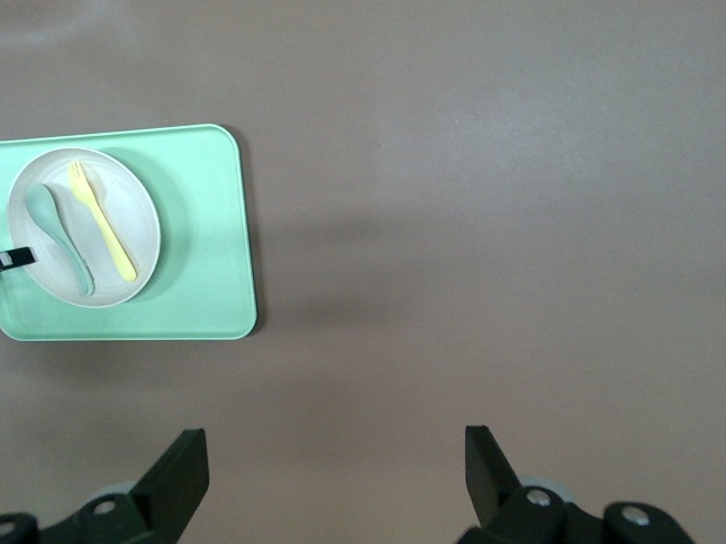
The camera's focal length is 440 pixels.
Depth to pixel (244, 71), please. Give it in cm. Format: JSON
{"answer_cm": 49.7}

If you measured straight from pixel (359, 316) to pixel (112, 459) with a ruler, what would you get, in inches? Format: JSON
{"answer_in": 17.2}

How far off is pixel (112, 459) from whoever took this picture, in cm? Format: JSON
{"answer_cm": 63.9}

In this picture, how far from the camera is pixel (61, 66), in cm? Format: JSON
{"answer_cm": 52.5}

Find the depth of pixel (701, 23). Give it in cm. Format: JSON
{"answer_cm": 42.7}

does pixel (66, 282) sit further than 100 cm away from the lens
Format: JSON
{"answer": false}

